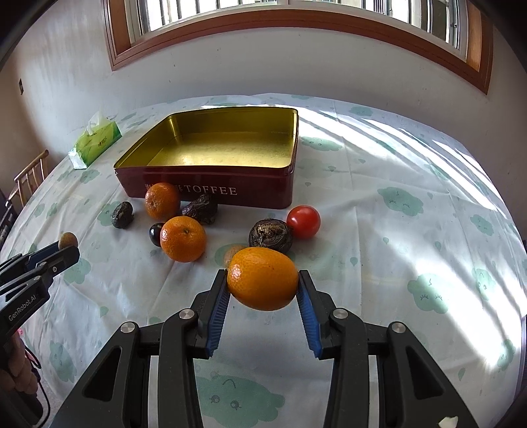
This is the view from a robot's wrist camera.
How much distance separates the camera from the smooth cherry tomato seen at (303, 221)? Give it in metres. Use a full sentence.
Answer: The camera is separated from the smooth cherry tomato seen at (303, 221) by 0.172 metres.
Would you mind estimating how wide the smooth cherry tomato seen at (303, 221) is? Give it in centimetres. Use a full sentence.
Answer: The estimated width of the smooth cherry tomato seen at (303, 221) is 2.8 centimetres.
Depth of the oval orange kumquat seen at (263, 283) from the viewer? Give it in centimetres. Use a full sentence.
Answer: The estimated depth of the oval orange kumquat seen at (263, 283) from the camera is 9.6 centimetres.
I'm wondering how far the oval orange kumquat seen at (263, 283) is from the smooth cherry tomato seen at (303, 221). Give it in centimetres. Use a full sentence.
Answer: The direct distance between the smooth cherry tomato seen at (303, 221) and the oval orange kumquat seen at (263, 283) works out to 8.9 centimetres.
